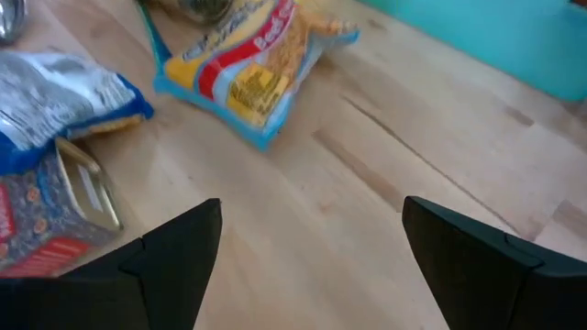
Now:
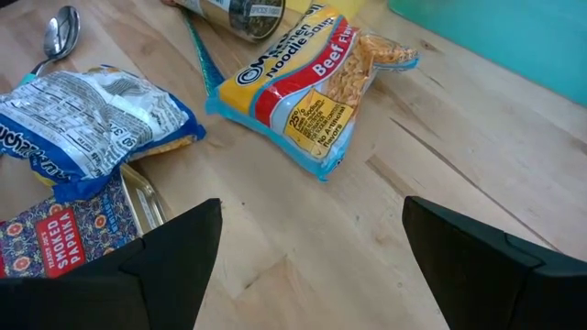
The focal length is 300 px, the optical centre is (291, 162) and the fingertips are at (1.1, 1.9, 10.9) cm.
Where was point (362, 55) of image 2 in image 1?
[301, 27]
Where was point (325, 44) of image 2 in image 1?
[265, 18]
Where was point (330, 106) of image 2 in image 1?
[268, 76]
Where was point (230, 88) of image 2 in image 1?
[175, 65]
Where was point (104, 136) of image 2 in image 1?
[40, 110]
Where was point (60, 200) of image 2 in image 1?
out of view
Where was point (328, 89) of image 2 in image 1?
[268, 61]
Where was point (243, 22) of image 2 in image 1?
[191, 1]
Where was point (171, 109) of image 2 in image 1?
[117, 87]
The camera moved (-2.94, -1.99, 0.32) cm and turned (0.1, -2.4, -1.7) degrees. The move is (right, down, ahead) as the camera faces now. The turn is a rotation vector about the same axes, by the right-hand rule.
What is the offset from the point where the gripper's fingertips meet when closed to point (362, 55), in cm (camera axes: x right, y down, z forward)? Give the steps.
Match in image 1: (301, 27)
Lens distortion: small
Corrected for the turn = (301, 27) rotated by (-0.1, 2.4, 1.7) degrees = (318, 28)
Parallax in x = 318 - 362 = -44 px
Pixels from centre = 318 - 291 = 27 px
Depth = (focal length × move right - pixels from centre × move ahead) / parallax = (300 × (-2.94) - 27 × 0.32) / (-44) = (-882 - 8.64) / (-44) = -890.64 / (-44) = 20.2 cm
Right of the camera = (x - centre x) × depth / focal length = (362 - 291) × 20.2 / 300 = 4.8 cm
Down from the camera = (y - centre y) × depth / focal length = (55 - 162) × 20.2 / 300 = -7.2 cm
Offset = (right, down, depth) - fingertips = (4.8, -7.2, 20.2) - (1.1, 1.9, 10.9) = (3.7, -9.1, 9.3) cm
Between the fingers? no
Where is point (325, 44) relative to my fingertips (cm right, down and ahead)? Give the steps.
Match in image 1: (265, 18)
Lens distortion: small
Corrected for the turn = (265, 18) rotated by (-0.1, 2.4, 1.7) degrees = (282, 18)
Parallax in x = 282 - 325 = -43 px
Pixels from centre = 282 - 291 = -9 px
Depth = (focal length × move right - pixels from centre × move ahead) / parallax = (300 × (-2.94) - (-9) × 0.32) / (-43) = (-882 - (-2.88)) / (-43) = -879.12 / (-43) = 20.4 cm
Right of the camera = (x - centre x) × depth / focal length = (325 - 291) × 20.4 / 300 = 2.3 cm
Down from the camera = (y - centre y) × depth / focal length = (44 - 162) × 20.4 / 300 = -8.0 cm
Offset = (right, down, depth) - fingertips = (2.3, -8.0, 20.4) - (1.1, 1.9, 10.9) = (1.2, -9.9, 9.5) cm
Between the fingers? no
